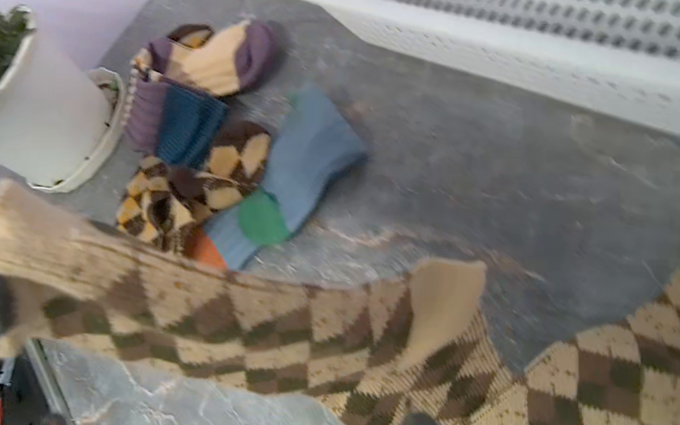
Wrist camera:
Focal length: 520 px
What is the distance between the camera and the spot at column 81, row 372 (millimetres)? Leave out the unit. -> 438
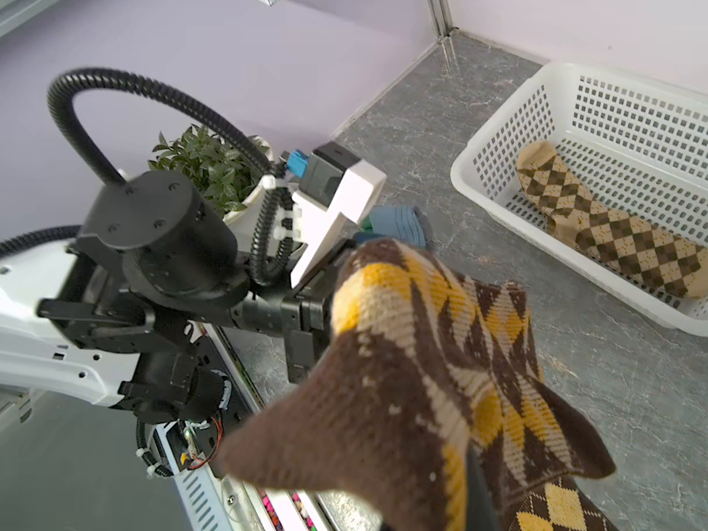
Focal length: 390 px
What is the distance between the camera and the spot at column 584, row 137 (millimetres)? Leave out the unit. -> 537
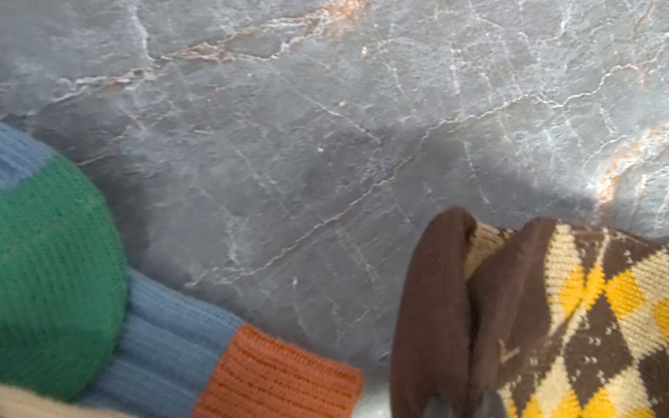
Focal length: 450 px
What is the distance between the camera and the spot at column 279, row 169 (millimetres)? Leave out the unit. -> 151
